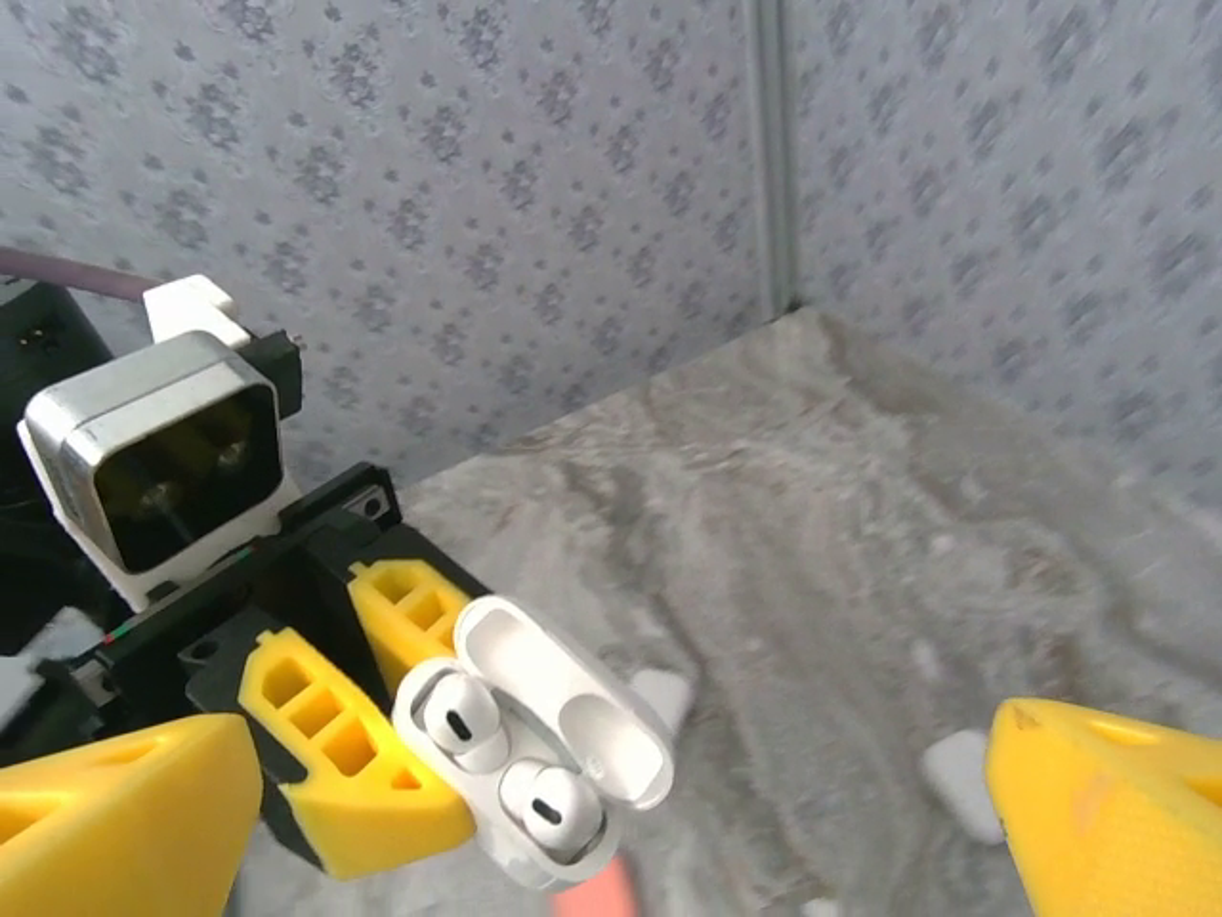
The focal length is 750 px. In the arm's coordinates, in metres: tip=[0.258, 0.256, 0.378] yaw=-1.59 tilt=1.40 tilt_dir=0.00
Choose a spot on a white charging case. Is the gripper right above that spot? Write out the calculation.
White charging case: at (569, 715)
Spot straight below the gripper: below the image
Offset right in the image ≈ -0.018 m
Offset up in the image ≈ 0.043 m
Image right, in the arm's axes = (cos(yaw), sin(yaw)) = (cos(-1.59), sin(-1.59)) = (-0.019, -1.000)
Image up, in the arm's axes = (-sin(yaw), cos(yaw)) = (1.000, -0.019)
Move = offset right × image right + offset up × image up = -0.018 × (-0.019, -1.000) + 0.043 × (1.000, -0.019) = (0.043, 0.017) m
New position = tip + move = (0.258, 0.256) + (0.043, 0.017) = (0.301, 0.273) m
Distance to move = √(0.043² + 0.017²) = 0.046 m
Lined up (within 0.02 m)? 0.046 ≥ 0.02, so no
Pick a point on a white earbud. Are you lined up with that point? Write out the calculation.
White earbud: at (464, 726)
Spot straight below the gripper: below the image
Offset right in the image ≈ -0.040 m
Offset up in the image ≈ 0.038 m
Image right, in the arm's axes = (cos(yaw), sin(yaw)) = (cos(-1.59), sin(-1.59)) = (-0.019, -1.000)
Image up, in the arm's axes = (-sin(yaw), cos(yaw)) = (1.000, -0.019)
Move = offset right × image right + offset up × image up = -0.040 × (-0.019, -1.000) + 0.038 × (1.000, -0.019) = (0.039, 0.039) m
New position = tip + move = (0.258, 0.256) + (0.039, 0.039) = (0.297, 0.295) m
Distance to move = √(0.039² + 0.039²) = 0.055 m
Lined up (within 0.02 m)? 0.055 ≥ 0.02, so no
